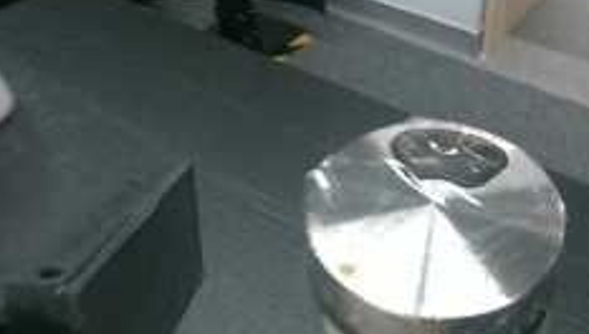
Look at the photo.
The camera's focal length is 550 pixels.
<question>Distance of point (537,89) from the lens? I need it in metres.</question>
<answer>About 1.667 m from the camera.</answer>
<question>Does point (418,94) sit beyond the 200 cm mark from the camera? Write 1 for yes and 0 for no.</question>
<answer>0</answer>
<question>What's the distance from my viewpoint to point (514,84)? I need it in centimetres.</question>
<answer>The depth is 170.2 cm.</answer>
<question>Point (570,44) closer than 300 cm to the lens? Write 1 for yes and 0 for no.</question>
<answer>1</answer>
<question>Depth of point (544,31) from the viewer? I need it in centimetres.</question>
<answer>About 187.6 cm.</answer>
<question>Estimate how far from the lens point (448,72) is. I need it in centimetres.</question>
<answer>About 179.6 cm.</answer>
